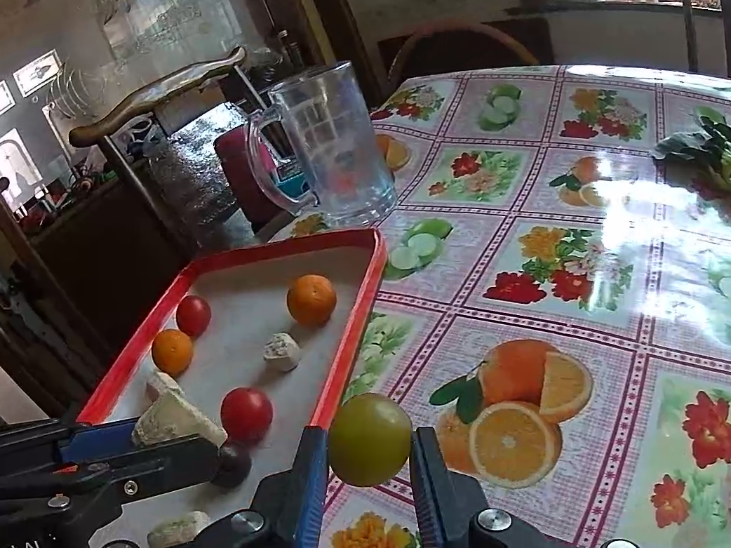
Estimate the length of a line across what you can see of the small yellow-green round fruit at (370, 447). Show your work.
Physical size ≈ 2.8 cm
Edge pixels: (370, 392), (370, 486)
Size in the image = 486 - 392 = 94 px
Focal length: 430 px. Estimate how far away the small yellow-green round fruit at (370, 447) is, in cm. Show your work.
Depth = focal length · physical size / size in the image = 430 · 2.8 / 94 = 12.8 cm
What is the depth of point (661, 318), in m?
0.213
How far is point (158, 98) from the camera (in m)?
0.676
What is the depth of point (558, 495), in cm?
16.7
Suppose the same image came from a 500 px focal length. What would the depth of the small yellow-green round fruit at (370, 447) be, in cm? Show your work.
Depth = focal length · physical size / size in the image = 500 · 2.8 / 94 = 14.9 cm
